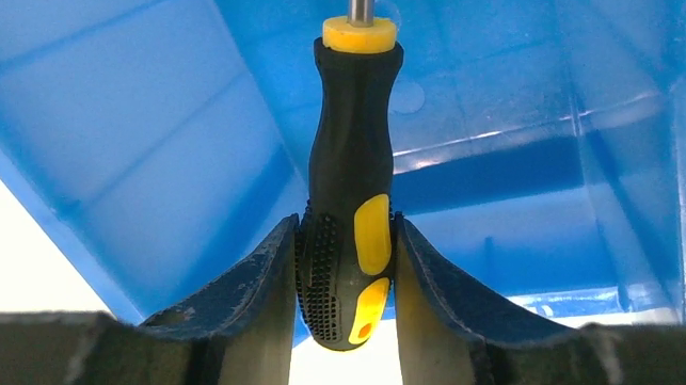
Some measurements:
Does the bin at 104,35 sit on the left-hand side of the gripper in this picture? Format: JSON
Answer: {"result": true}
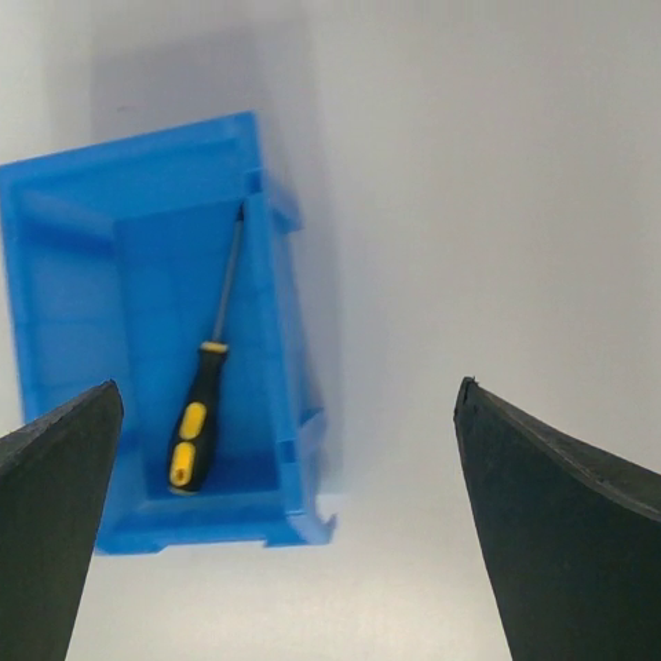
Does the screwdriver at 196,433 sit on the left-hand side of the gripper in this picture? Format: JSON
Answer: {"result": true}
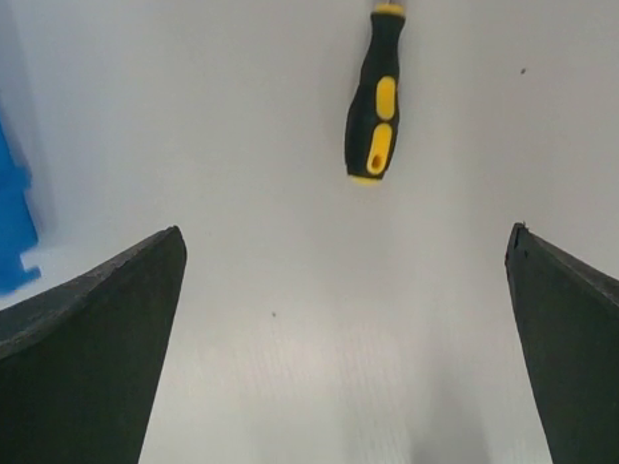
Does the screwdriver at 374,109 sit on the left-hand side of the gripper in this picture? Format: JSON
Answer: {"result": false}
